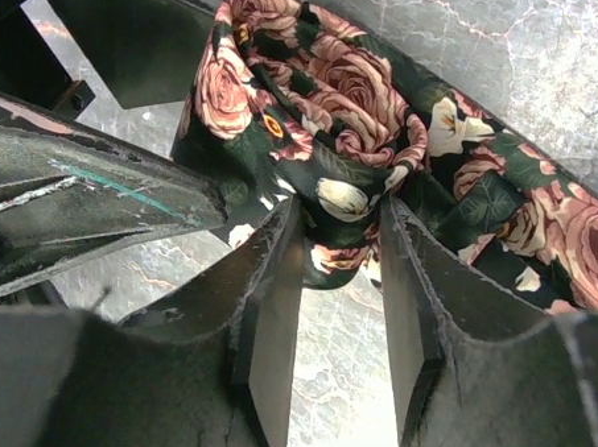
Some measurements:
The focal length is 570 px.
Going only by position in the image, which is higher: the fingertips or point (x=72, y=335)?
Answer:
In the image, the fingertips appear higher than point (x=72, y=335).
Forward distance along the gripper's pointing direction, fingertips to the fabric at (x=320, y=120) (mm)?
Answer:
10 mm in the pointing direction.
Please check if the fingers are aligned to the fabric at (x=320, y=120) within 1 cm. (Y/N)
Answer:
N
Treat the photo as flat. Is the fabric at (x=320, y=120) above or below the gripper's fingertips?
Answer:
In the photo, the fabric at (x=320, y=120) is above the gripper's fingertips.
